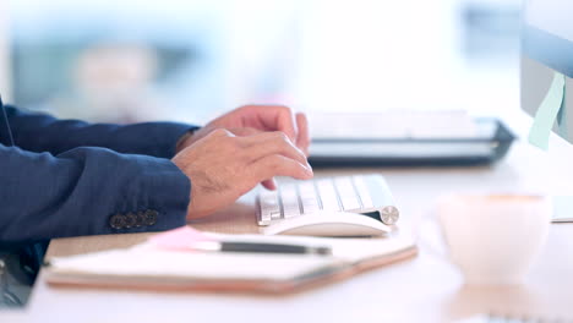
Prompt: For the white keyboard located at 328,198 and the white coffee mug located at 495,234, which is farther from the camera?
A: the white coffee mug
B: the white keyboard
Response: B: the white keyboard

Prompt: How far is the pen located at 261,247 from where the picture was taken?
A: 352.6 cm
B: 192.3 cm
C: 646.5 cm
D: 104.9 cm
Response: D: 104.9 cm

